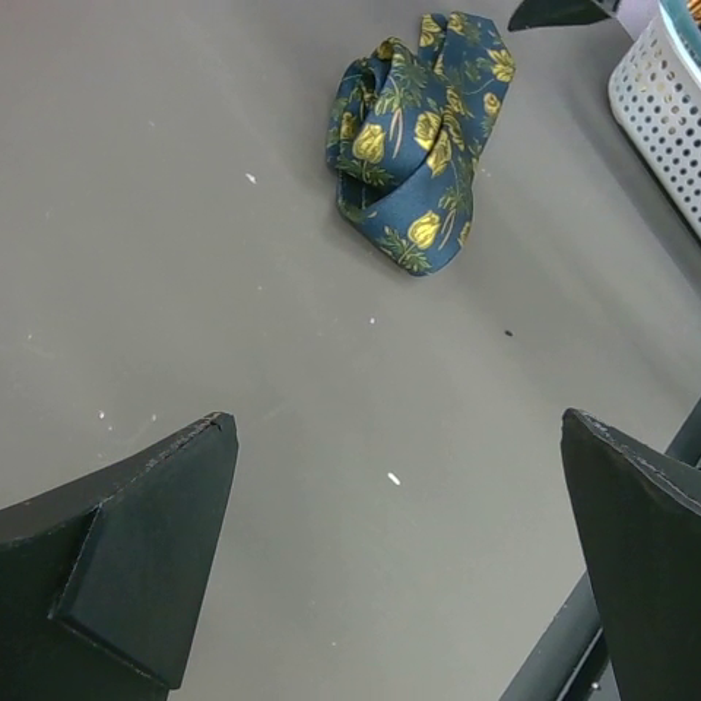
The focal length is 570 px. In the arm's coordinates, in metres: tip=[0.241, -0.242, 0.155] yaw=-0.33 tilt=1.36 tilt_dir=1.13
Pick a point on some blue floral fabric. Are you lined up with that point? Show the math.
Blue floral fabric: at (412, 116)
Where the gripper would land if lowered straight down: (262, 515)
Offset right in the picture ≈ 0.045 m
Offset up in the picture ≈ 0.211 m
Picture right, in the arm's axes = (cos(yaw), sin(yaw)) = (cos(-0.33), sin(-0.33)) = (0.946, -0.324)
Picture up, in the arm's axes = (-sin(yaw), cos(yaw)) = (0.324, 0.946)
Move = offset right × picture right + offset up × picture up = 0.045 × (0.946, -0.324) + 0.211 × (0.324, 0.946) = (0.111, 0.185) m
Goal = tip + move = (0.241, -0.242) + (0.111, 0.185) = (0.352, -0.057) m
Length of the move = √(0.111² + 0.185²) = 0.216 m
Lined up (within 0.02 m)? 0.216 ≥ 0.02, so no
